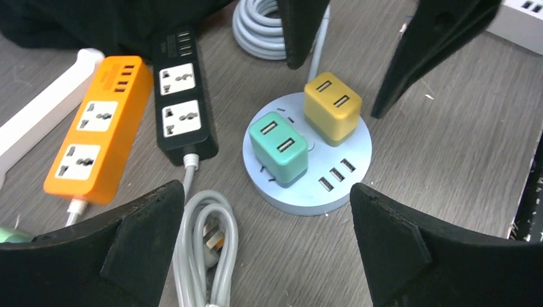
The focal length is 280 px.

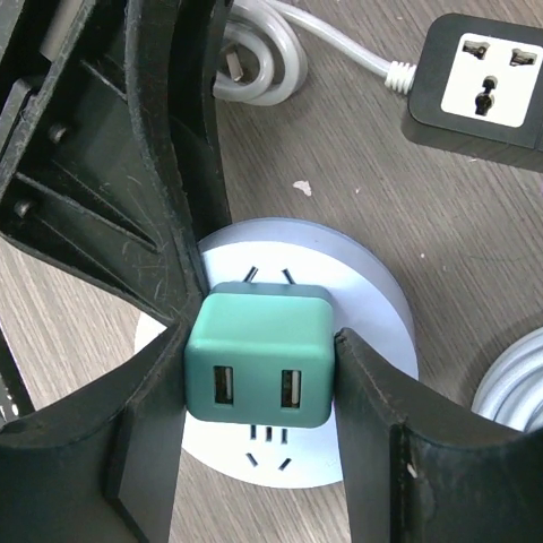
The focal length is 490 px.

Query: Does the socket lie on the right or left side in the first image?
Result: Left.
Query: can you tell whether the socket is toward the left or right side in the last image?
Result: Right.
